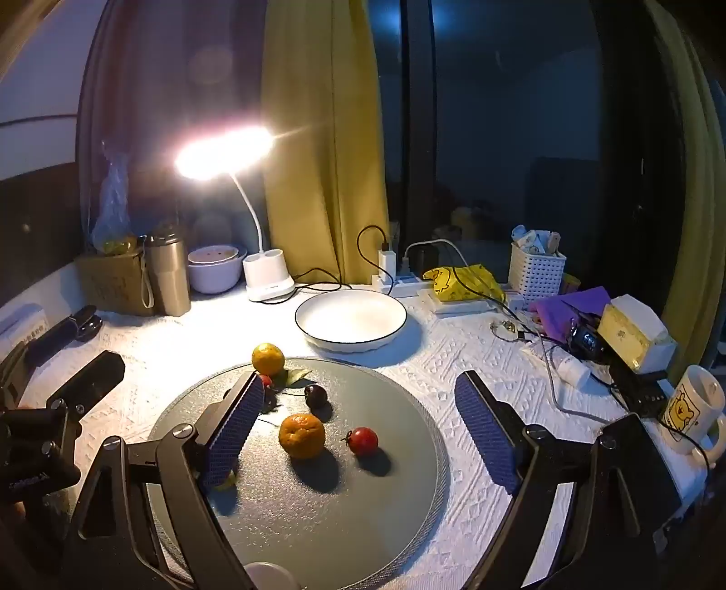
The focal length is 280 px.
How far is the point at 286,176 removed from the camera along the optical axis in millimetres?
514

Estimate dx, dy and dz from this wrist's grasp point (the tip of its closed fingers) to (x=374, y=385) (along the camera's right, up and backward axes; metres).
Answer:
(0.017, -0.072, -0.202)

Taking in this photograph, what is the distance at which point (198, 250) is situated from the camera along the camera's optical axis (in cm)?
58.0

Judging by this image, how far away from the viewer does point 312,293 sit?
593mm

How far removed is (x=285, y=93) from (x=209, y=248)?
39.9cm

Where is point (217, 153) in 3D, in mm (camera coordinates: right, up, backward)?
(-231, 233, -369)

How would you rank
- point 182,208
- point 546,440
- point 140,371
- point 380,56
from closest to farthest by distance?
point 546,440, point 140,371, point 380,56, point 182,208

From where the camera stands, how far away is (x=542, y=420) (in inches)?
9.93

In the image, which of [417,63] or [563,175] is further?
[563,175]

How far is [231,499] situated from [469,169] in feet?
2.392

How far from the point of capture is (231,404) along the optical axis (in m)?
0.086

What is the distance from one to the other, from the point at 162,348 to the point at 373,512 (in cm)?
39.9

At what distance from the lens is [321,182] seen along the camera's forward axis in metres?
0.512

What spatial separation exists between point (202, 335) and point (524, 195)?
80.3cm

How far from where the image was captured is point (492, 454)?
0.237 ft

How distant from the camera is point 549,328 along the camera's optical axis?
37.3 cm

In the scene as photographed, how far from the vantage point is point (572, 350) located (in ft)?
1.098

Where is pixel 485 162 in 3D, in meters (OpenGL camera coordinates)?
(0.306, 0.325, -0.572)

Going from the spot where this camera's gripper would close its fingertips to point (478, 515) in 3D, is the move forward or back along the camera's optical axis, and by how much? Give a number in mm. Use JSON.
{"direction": "forward", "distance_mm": 41}

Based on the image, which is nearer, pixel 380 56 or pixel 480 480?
pixel 480 480

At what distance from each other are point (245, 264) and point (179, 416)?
0.369m

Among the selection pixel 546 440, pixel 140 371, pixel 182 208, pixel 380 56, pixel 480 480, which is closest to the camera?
pixel 546 440

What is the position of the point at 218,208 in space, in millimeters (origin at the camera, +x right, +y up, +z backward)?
(-345, 217, -602)

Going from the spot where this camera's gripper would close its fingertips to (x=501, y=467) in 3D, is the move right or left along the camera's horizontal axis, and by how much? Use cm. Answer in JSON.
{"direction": "right", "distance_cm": 4.2}

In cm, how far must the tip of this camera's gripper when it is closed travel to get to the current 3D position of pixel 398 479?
15.6

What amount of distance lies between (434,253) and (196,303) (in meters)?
0.513

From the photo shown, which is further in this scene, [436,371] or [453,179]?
[453,179]
